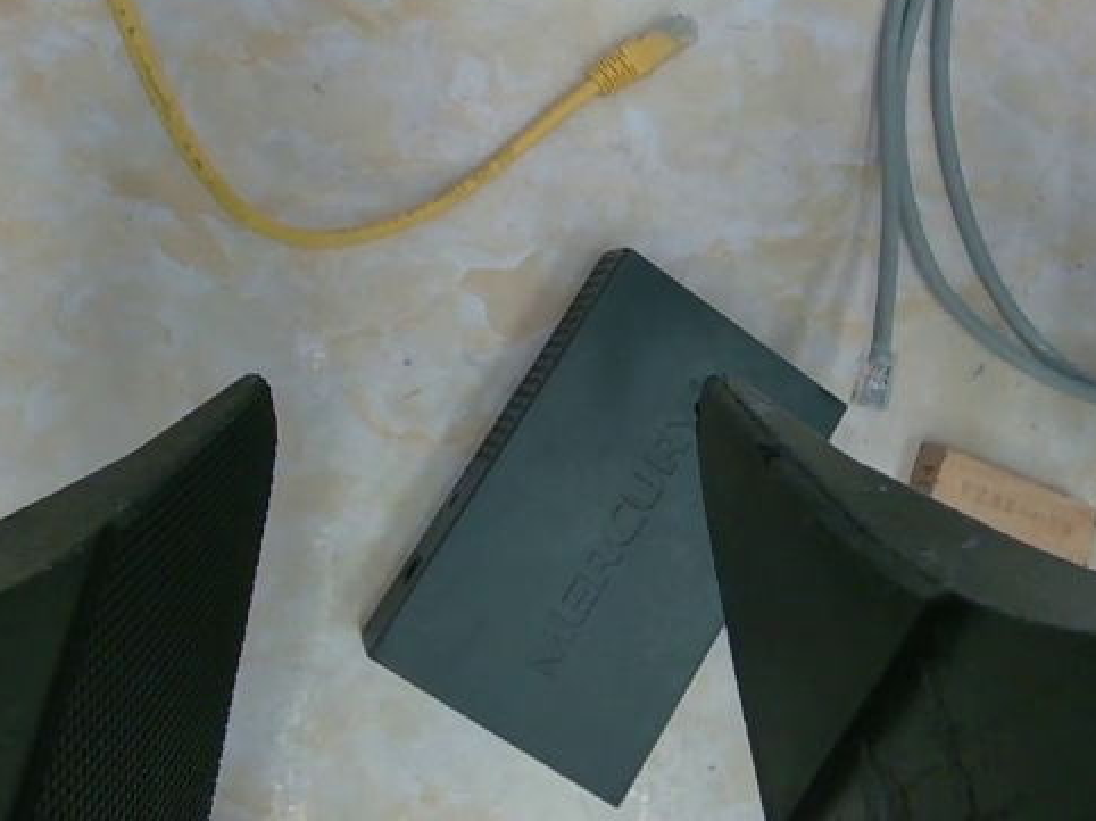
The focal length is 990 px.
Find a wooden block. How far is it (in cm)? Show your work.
Pixel: (997, 496)
Edges: (914, 464), (1092, 538)
Size in the image = √((1092 − 914)² + (538 − 464)²) = 193 px
Actual size ≈ 7.7 cm
Depth = focal length × actual size / size in the image = 990 × 7.7 / 193 = 39.5 cm
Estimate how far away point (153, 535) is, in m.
0.093
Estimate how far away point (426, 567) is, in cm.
31.5
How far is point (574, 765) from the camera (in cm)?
32.1
